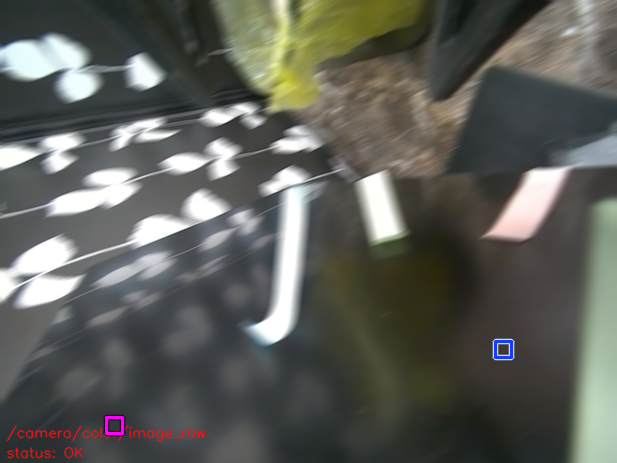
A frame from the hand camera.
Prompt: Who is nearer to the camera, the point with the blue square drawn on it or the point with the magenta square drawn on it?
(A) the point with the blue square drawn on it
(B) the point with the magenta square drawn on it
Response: (A) the point with the blue square drawn on it

